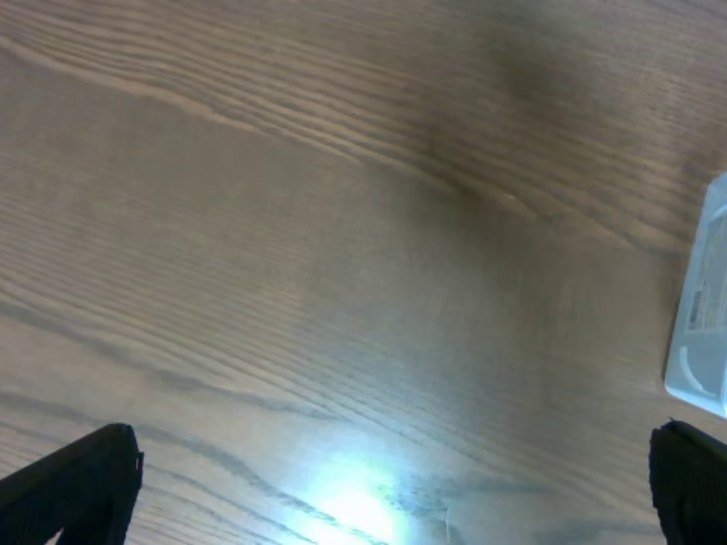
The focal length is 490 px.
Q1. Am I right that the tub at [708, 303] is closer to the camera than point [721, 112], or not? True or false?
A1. true

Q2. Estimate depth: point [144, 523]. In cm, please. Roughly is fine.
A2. 36 centimetres

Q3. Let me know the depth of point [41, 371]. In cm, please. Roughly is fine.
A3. 38 centimetres

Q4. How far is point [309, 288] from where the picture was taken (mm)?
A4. 366 millimetres

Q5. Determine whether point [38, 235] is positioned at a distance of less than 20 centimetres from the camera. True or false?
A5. false

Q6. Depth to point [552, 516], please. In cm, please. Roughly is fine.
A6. 33 centimetres

